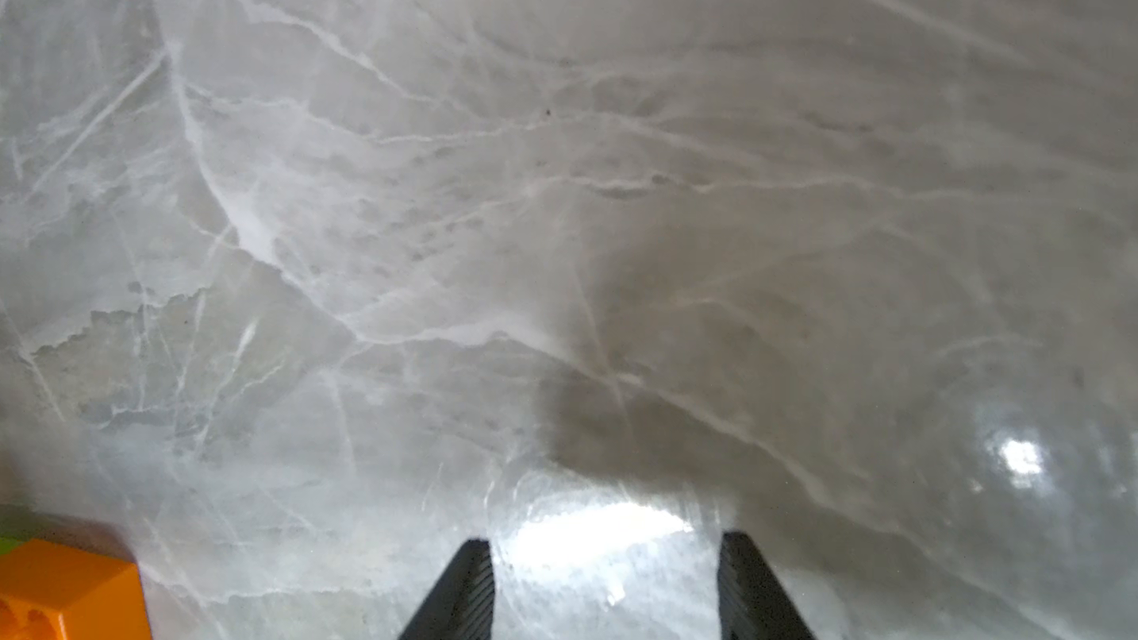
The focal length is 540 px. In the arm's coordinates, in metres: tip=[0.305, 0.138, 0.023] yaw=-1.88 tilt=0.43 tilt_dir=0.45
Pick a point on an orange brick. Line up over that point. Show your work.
Orange brick: pixel (51, 603)
Spot straight below the gripper: (617, 519)
Error right in the image ~ -0.153 m
Error up in the image ~ -0.043 m
Image right, in the arm's axes = (cos(yaw), sin(yaw)) = (cos(-1.88), sin(-1.88)) = (-0.304, -0.953)
Image up, in the arm's axes = (-sin(yaw), cos(yaw)) = (0.953, -0.304)
Move = error right * image right + error up * image up = -0.153 * (-0.304, -0.953) + (-0.043) * (0.953, -0.304) = (0.006, 0.159) m
Target = tip + move = (0.305, 0.138) + (0.006, 0.159) = (0.311, 0.297) m
Distance to move = sqrt(0.006**2 + 0.159**2) = 0.159 m
Already lined up (within 0.02 m)? 0.159 >= 0.02, so no
